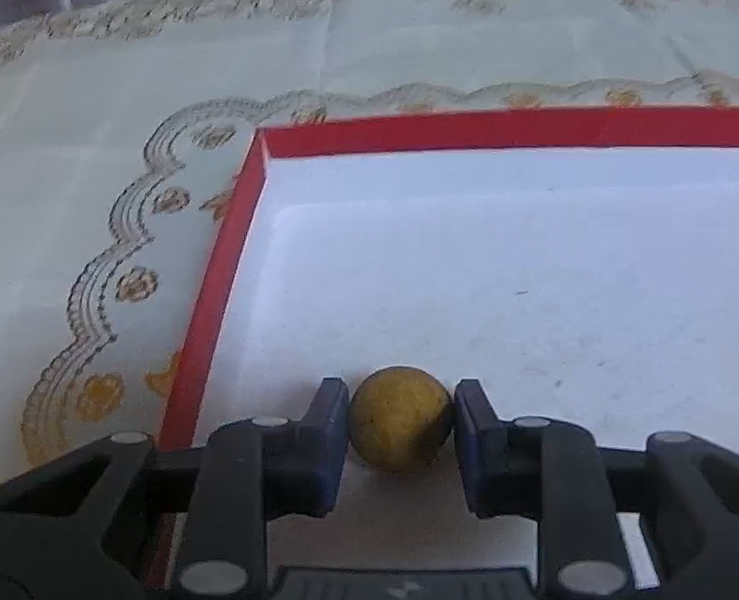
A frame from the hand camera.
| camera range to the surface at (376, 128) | 23 cm |
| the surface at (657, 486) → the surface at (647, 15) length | 39 cm |
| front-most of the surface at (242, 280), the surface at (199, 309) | The surface at (199, 309) |
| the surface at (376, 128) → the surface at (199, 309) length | 10 cm |
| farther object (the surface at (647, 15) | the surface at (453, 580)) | The surface at (647, 15) |
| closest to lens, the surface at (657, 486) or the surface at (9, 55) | The surface at (657, 486) |
